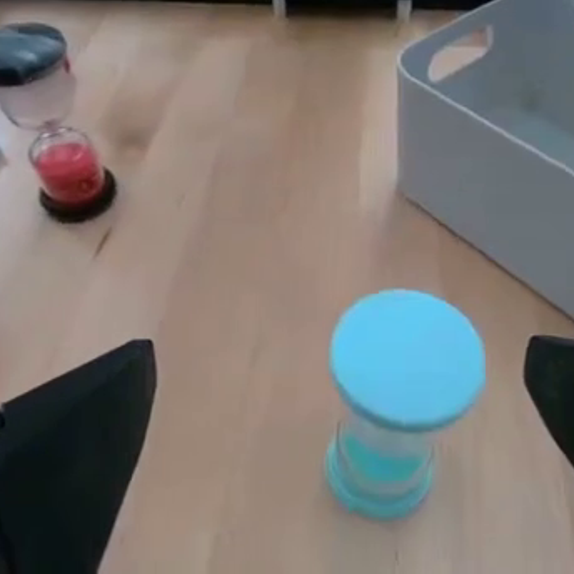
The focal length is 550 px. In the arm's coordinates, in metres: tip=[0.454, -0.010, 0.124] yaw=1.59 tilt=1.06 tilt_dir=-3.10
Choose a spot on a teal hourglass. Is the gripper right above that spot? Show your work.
Teal hourglass: pixel (402, 397)
Going straight down, the gripper lands at: (336, 542)
Offset right in the picture ≈ 0.017 m
Offset up in the picture ≈ 0.013 m
Picture right, in the arm's axes = (cos(yaw), sin(yaw)) = (cos(1.59), sin(1.59)) = (-0.019, 1.000)
Picture up, in the arm's axes = (-sin(yaw), cos(yaw)) = (-1.000, -0.019)
Move = offset right × picture right + offset up × picture up = 0.017 × (-0.019, 1.000) + 0.013 × (-1.000, -0.019) = (-0.013, 0.017) m
Target = tip + move = (0.454, -0.010) + (-0.013, 0.017) = (0.441, 0.007) m
Distance to move = √((-0.013)² + 0.017²) = 0.021 m
Lined up (within 0.02 m)? 0.021 ≥ 0.02, so no
